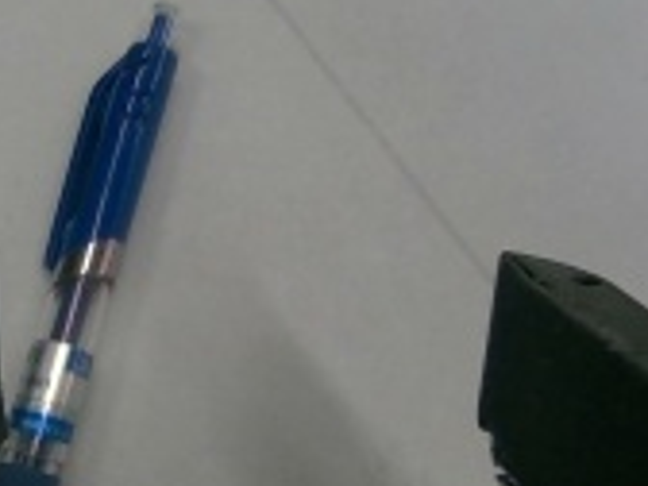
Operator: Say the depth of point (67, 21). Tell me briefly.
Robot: Roughly 0.178m from the viewpoint.
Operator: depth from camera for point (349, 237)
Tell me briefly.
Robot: Around 0.166m.
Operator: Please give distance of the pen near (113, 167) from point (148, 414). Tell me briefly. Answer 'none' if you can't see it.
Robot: Somewhere around 0.047m.
